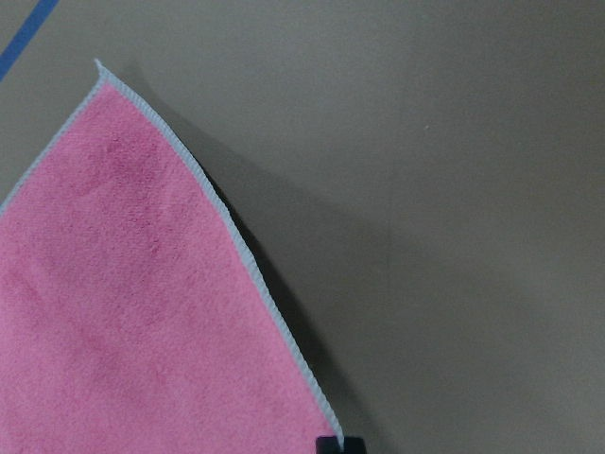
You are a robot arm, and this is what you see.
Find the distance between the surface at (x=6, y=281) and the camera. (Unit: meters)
0.265 m.

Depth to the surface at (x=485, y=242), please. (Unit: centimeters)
20.5 cm.

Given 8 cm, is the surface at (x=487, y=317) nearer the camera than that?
No.

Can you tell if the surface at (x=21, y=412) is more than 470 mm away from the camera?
No.

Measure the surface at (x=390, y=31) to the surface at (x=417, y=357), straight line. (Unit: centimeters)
15.8 cm.

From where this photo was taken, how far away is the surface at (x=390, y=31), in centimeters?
20.7 cm.

